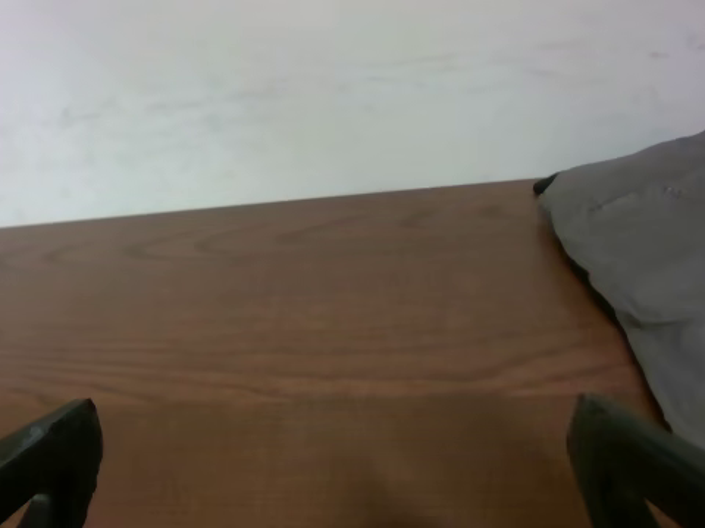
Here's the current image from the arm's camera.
more distant of the point at 511,225 / the point at 627,291: The point at 511,225.
line length the point at 511,225 to the point at 332,94: 245 millimeters.
straight-line distance the point at 627,291 to the point at 489,370: 120 millimeters.
the point at 163,214 camera range: 632 millimeters.
